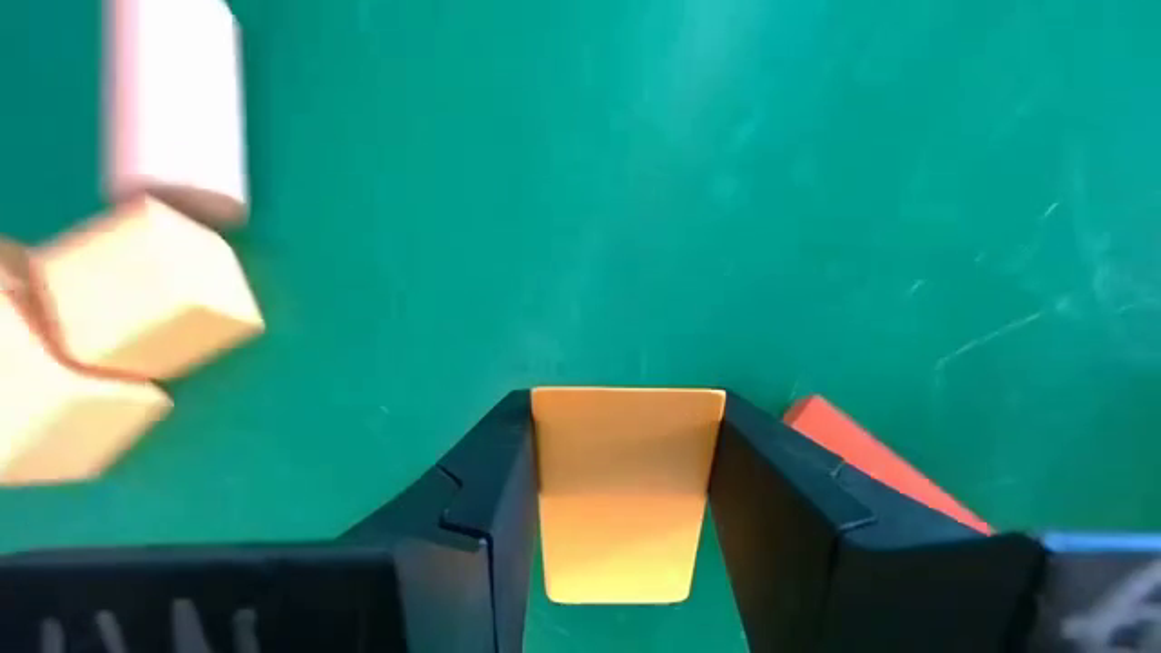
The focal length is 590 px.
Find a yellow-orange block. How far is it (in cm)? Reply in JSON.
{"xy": [151, 307], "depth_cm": 13.4}
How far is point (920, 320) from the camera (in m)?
0.149
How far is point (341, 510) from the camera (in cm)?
14.7
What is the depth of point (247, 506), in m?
0.148
